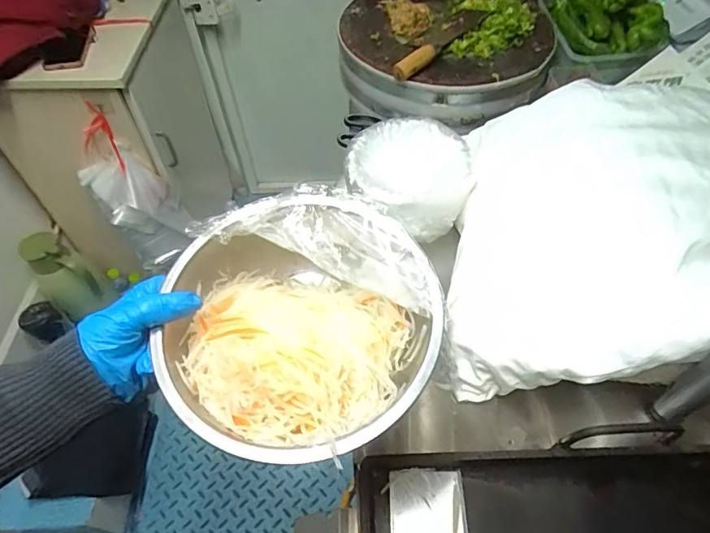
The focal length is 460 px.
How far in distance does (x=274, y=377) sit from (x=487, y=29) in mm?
780

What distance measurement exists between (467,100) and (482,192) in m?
0.25

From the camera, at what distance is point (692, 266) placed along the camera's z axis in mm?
446

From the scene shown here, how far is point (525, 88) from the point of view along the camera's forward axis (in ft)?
2.60

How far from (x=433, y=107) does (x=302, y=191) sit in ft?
1.42

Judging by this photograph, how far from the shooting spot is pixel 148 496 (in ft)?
3.96

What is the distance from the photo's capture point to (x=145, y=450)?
4.048 feet

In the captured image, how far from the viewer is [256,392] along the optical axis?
0.34 meters

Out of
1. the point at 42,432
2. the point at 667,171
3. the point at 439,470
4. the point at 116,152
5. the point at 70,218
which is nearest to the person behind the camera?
the point at 42,432

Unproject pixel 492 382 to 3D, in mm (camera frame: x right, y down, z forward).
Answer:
(144, 121, 483)

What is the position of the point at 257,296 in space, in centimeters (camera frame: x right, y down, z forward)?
(-8.5, 2.6, 39.9)

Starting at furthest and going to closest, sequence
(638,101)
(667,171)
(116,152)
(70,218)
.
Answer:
(70,218), (116,152), (638,101), (667,171)

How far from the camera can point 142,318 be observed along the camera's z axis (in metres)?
0.35

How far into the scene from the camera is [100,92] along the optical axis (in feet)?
3.51

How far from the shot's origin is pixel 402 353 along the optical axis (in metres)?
0.41

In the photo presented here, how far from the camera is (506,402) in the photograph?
1.636ft

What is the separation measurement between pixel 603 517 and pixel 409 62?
667 millimetres

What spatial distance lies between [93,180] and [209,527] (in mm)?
899

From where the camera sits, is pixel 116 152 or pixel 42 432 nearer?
pixel 42 432

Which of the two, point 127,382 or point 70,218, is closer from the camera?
point 127,382

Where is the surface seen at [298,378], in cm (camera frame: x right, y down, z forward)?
(-4.1, 8.1, 33.4)

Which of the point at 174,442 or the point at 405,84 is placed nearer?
the point at 405,84
